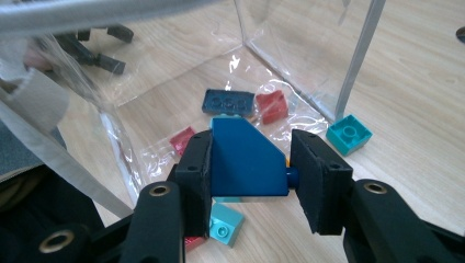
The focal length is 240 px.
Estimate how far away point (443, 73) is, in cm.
29.8
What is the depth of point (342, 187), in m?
0.072
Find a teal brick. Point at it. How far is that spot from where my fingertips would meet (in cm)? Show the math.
Where the fingertips would meet: at (250, 145), depth ~ 11.2 cm
Teal brick: at (350, 132), depth ~ 25.5 cm
Forward = object depth - fingertip depth = 25.5 - 11.2 = 14.3 cm
Right of the fingertips ~ 11.8 cm
Down from the fingertips ~ -0.6 cm
Straight-line distance = sqrt(forward**2 + right**2 + down**2) = sqrt(14.3**2 + 11.8**2 + (-0.6)**2) = 18.5 cm
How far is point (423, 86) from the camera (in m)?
0.293
